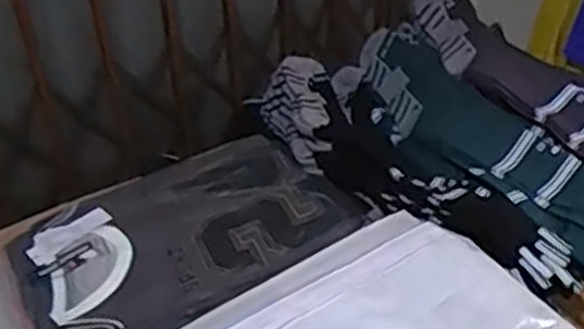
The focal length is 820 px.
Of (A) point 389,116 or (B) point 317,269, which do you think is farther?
(A) point 389,116

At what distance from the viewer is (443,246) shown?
0.897 meters

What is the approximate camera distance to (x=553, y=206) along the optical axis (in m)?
1.028

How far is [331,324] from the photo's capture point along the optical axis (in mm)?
831

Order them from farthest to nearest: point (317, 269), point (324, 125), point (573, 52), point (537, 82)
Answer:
1. point (573, 52)
2. point (537, 82)
3. point (324, 125)
4. point (317, 269)

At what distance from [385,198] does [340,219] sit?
0.060 m

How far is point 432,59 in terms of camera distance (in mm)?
1255

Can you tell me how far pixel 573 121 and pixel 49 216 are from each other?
2.363 feet

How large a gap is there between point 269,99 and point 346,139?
18.8 centimetres

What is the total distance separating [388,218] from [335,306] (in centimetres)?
15.2

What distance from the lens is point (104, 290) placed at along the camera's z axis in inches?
36.65

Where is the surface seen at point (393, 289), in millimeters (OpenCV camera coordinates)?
(106, 130, 857)

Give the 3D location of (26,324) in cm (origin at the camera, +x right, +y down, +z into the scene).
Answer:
(-29.8, 17.9, 94.2)

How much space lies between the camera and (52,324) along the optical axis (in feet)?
3.023

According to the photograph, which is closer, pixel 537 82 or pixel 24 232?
pixel 24 232

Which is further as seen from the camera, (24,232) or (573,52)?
(573,52)

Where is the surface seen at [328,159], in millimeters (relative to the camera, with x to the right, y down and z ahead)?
(47, -6, 1049)

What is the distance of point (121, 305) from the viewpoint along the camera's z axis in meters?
0.921

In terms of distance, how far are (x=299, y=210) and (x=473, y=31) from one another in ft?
1.481

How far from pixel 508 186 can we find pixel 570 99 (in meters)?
0.203

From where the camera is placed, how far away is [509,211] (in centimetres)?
100.9

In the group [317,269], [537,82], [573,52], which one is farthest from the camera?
[573,52]

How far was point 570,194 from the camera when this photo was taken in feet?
3.421
